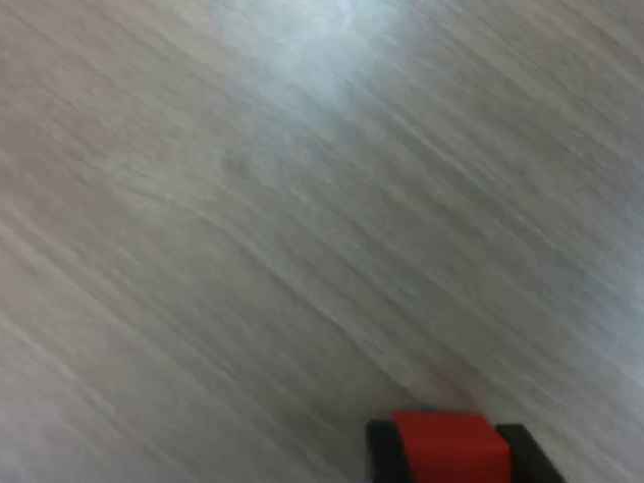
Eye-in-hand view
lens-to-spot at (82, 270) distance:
18 centimetres
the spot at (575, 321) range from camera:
17 centimetres
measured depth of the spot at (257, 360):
18 centimetres
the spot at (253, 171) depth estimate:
17 centimetres
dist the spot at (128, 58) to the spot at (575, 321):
14 centimetres
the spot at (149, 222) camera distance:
18 centimetres
